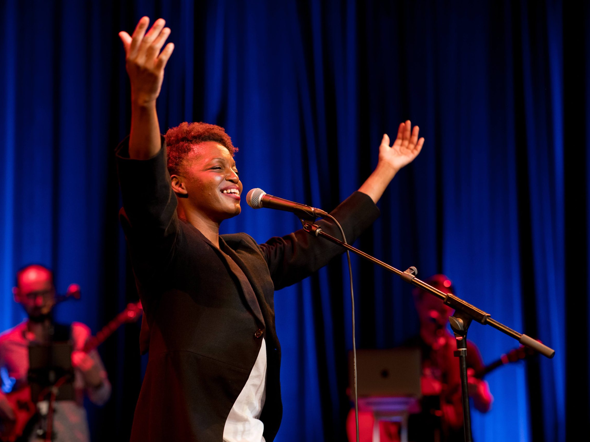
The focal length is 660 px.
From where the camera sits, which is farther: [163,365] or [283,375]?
[283,375]

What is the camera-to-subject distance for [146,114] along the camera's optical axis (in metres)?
1.44

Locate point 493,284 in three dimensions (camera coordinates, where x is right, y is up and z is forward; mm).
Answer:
(1405, -452, 4681)

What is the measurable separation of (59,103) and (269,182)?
61.3 inches

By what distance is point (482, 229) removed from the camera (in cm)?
476

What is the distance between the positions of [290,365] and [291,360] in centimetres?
4

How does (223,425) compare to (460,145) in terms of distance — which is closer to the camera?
(223,425)

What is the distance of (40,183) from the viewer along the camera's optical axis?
4.51 m

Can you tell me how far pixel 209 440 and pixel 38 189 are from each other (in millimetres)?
3402

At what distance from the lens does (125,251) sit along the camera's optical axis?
171 inches

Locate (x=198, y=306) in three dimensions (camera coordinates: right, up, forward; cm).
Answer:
(-24, -22, 167)

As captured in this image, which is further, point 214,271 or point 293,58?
point 293,58

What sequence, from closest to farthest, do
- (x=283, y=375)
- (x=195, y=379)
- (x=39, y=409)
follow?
1. (x=195, y=379)
2. (x=39, y=409)
3. (x=283, y=375)

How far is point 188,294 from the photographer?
168 centimetres

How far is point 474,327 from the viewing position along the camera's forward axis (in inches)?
184

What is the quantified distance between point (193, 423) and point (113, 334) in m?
2.97

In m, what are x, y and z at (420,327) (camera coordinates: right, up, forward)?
(0.86, -0.74, 4.56)

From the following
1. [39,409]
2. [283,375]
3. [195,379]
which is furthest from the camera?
[283,375]

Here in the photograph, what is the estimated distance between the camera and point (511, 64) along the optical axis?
4.85 m

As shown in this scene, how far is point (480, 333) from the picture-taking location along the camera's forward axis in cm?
469

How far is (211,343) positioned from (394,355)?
8.11 ft

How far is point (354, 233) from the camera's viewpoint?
2255 mm

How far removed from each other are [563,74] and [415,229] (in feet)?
5.08
